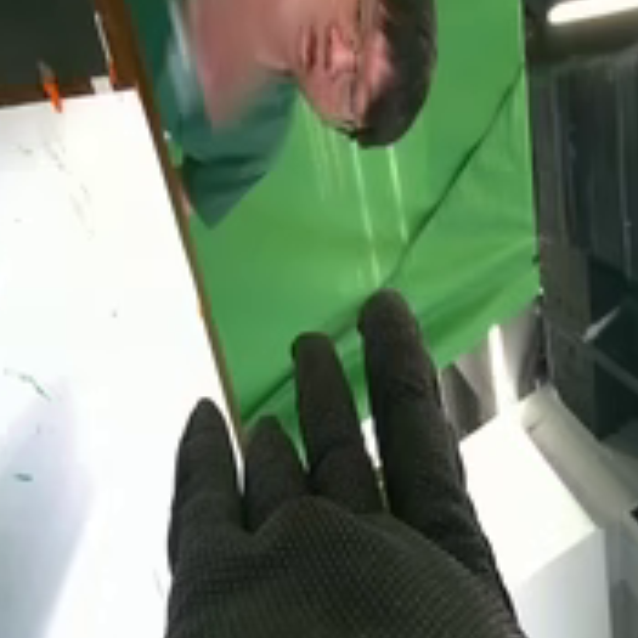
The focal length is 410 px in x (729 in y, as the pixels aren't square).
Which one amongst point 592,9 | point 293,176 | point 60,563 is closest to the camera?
point 60,563

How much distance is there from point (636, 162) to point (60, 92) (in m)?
1.935

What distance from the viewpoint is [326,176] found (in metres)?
1.193

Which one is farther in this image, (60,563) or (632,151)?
(632,151)

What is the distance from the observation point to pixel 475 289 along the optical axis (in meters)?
1.341

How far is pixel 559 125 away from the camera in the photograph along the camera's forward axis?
6.129ft

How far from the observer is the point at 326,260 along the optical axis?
1.225 meters

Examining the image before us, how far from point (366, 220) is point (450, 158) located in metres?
0.272

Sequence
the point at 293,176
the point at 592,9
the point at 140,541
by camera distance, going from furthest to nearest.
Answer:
the point at 592,9 → the point at 293,176 → the point at 140,541

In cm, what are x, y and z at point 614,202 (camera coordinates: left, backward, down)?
(-119.7, -171.8, -26.6)

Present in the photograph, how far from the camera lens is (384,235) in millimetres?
1254

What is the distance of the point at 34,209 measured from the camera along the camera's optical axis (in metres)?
0.206

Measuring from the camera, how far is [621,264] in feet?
5.725

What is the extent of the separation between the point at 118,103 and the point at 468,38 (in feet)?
3.572

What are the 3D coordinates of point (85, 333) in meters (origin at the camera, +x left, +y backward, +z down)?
(0.131, -0.224, 0.005)

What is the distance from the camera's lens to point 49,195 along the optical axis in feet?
0.723

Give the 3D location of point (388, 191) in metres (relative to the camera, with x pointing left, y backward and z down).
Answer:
(-0.203, -1.236, -0.212)

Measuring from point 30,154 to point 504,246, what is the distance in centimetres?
133.3

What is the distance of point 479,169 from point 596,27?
0.800 m

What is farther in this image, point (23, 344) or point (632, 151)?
point (632, 151)

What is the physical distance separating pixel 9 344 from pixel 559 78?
2107 millimetres

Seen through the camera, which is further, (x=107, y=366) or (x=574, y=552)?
(x=574, y=552)

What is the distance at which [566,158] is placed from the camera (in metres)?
1.869
